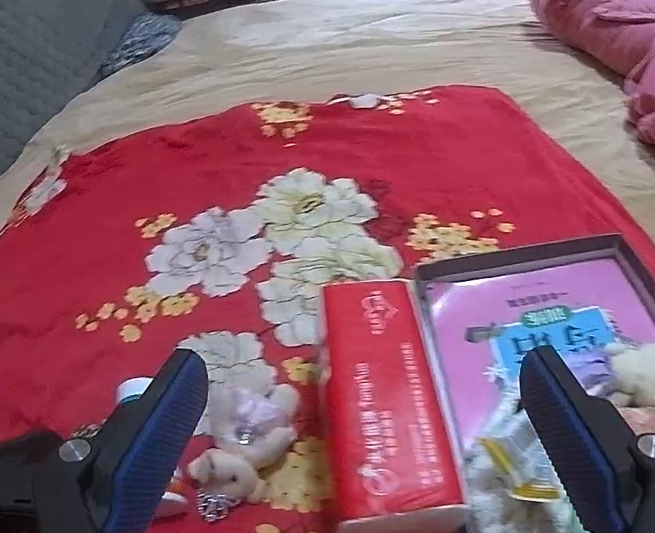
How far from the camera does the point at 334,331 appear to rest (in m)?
0.310

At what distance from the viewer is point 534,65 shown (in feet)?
2.788

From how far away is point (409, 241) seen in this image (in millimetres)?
498

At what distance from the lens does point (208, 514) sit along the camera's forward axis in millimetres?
293

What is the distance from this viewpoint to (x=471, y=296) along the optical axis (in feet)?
1.360

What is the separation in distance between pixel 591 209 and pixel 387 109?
36.6cm

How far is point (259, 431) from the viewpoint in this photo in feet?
1.061

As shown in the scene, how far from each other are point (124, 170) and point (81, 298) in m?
0.285

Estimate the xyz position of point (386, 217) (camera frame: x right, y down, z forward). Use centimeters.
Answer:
(6.9, -5.6, 53.0)

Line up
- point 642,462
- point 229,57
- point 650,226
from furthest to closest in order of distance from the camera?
point 229,57 → point 650,226 → point 642,462

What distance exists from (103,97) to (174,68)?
0.211 metres

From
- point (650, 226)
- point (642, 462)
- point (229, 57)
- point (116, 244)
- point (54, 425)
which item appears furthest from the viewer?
point (229, 57)

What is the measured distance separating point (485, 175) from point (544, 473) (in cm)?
42.1

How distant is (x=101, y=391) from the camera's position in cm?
39.2

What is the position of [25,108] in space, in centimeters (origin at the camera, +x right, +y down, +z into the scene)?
(-79.0, -38.0, 94.4)

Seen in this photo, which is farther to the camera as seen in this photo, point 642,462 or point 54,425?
point 54,425

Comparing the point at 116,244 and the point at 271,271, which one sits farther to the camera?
the point at 116,244

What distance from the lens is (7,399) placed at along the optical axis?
0.385 metres

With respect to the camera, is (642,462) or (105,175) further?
(105,175)

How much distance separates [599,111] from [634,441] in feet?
2.629

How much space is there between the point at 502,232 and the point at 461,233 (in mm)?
47

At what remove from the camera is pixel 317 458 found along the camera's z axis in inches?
12.96

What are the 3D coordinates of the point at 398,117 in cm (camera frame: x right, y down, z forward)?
(11.0, -23.2, 68.5)
